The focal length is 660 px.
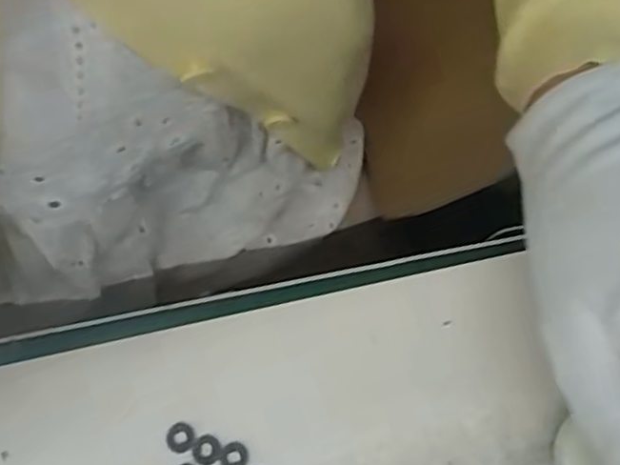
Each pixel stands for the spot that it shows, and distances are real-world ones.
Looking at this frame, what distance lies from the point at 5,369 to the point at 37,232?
57 mm

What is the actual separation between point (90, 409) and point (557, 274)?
0.585 ft

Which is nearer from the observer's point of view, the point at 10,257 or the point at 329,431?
the point at 329,431

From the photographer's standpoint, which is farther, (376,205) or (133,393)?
(376,205)

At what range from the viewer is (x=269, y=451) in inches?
9.86

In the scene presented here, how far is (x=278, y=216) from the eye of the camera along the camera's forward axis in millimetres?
390

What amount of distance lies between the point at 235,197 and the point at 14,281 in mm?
117

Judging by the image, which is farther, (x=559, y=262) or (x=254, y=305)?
(x=254, y=305)

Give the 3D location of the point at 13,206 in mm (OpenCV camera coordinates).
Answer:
(-115, -11, 272)

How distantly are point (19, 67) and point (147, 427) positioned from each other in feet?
0.44

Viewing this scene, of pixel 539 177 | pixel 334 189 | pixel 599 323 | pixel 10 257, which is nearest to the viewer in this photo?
pixel 599 323

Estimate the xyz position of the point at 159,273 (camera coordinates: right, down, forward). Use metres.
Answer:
(-0.082, 0.023, 0.374)

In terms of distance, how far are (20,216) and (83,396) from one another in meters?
0.08

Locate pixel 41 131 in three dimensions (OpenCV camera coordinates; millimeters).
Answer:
(-92, -35, 236)

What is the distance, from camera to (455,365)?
244mm

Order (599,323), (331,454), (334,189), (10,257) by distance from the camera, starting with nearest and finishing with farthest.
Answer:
1. (599,323)
2. (331,454)
3. (10,257)
4. (334,189)

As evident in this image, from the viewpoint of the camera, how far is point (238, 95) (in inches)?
10.48

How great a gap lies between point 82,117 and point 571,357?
18.4cm

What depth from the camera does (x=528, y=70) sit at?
239mm

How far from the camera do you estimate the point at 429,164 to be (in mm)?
410

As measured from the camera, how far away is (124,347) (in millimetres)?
263

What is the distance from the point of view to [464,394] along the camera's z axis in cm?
24.3

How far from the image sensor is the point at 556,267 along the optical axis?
0.21 m
